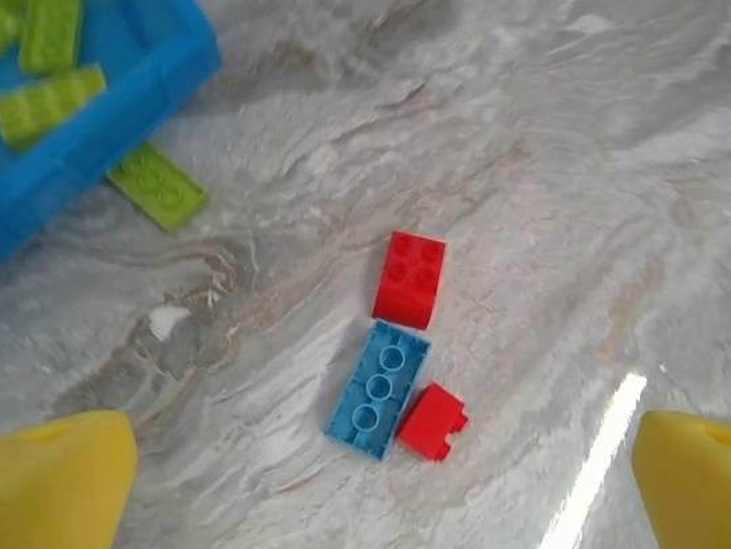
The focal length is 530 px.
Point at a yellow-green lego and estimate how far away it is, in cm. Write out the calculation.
Pixel: (54, 14)
Opposite edges: (24, 28), (79, 35)
Apparent size = √((79 − 24)² + (35 − 28)²) = 55 px
Real size ≈ 3.6 cm
Depth = focal length × real size / apparent size = 530 × 3.6 / 55 = 34.7 cm
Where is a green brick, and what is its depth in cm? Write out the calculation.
Pixel: (146, 176)
Opposite edges: (140, 206), (176, 167)
Apparent size = √((176 − 140)² + (206 − 167)²) = 53 px
Real size ≈ 3.2 cm
Depth = focal length × real size / apparent size = 530 × 3.2 / 53 = 32.0 cm
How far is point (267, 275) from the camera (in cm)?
30.3
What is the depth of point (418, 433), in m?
0.25
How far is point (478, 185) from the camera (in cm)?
33.6
